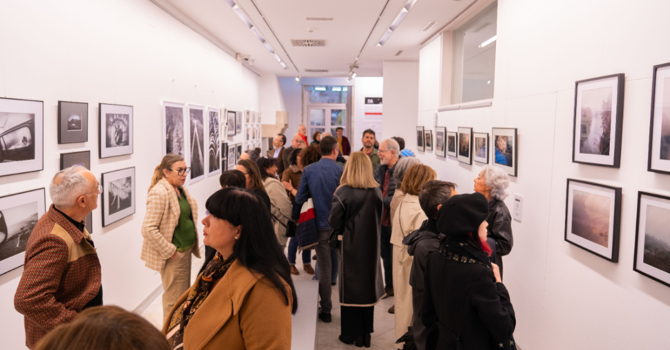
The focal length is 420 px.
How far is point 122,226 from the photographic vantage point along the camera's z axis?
15.6 feet

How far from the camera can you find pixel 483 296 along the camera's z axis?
223 cm

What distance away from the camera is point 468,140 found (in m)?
6.02

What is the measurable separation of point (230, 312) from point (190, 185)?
595 centimetres

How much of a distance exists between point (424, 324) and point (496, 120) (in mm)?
3219

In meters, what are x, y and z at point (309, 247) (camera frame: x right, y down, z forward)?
(-0.30, 0.84, 4.82)

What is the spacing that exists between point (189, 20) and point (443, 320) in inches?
254

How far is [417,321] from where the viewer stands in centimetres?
298

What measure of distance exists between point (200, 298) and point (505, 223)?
2598mm

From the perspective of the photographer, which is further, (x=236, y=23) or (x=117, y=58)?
(x=236, y=23)

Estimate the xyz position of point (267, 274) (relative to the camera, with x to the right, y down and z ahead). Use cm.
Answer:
(-28, 41, 171)

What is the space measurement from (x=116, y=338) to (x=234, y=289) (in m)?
0.94

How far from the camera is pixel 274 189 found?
5.01 meters

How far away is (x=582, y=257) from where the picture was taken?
3193 millimetres

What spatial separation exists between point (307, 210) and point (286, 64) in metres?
8.73

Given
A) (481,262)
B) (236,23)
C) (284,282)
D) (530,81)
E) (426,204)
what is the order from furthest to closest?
(236,23) → (530,81) → (426,204) → (481,262) → (284,282)

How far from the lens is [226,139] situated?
31.6 ft

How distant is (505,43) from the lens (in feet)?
15.9

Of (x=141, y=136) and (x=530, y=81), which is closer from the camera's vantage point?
(x=530, y=81)

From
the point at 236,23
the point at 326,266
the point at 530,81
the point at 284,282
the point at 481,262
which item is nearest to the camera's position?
the point at 284,282

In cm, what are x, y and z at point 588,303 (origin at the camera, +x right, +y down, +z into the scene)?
(187, 95, 308)

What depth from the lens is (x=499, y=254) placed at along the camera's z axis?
350cm

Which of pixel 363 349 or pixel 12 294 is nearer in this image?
pixel 12 294
